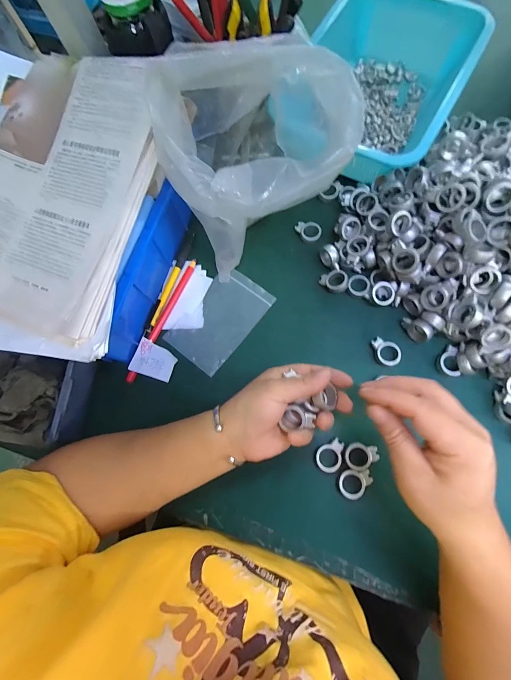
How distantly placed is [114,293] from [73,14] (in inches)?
10.59

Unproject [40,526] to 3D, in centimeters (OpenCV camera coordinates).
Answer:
(-15.1, 13.2, 20.9)

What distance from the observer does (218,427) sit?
0.261 m

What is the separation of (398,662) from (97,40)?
778 mm

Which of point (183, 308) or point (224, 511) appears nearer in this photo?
point (224, 511)

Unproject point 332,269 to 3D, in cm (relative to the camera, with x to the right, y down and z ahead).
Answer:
(9.4, -8.6, 35.9)

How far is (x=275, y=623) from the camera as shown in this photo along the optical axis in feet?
0.691

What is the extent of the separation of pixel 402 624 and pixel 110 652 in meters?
0.397

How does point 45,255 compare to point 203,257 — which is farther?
point 203,257

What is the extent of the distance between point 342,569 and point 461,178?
40.5 cm

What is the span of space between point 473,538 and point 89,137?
0.453 meters

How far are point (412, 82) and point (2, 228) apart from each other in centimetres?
55.3

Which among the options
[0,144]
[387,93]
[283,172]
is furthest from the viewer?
[387,93]

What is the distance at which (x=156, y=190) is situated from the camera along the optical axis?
12.15 inches

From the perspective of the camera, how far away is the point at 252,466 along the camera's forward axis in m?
0.315

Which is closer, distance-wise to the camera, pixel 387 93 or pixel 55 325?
pixel 55 325

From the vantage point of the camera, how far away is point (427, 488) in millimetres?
198

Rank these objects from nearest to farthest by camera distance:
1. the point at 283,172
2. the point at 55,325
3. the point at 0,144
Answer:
the point at 283,172, the point at 55,325, the point at 0,144

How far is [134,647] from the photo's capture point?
0.511ft

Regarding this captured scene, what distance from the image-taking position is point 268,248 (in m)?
0.382

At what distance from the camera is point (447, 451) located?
192mm

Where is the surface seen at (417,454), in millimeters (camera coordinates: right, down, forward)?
(114, 81, 209)

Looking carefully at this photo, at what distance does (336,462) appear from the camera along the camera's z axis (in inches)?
11.96
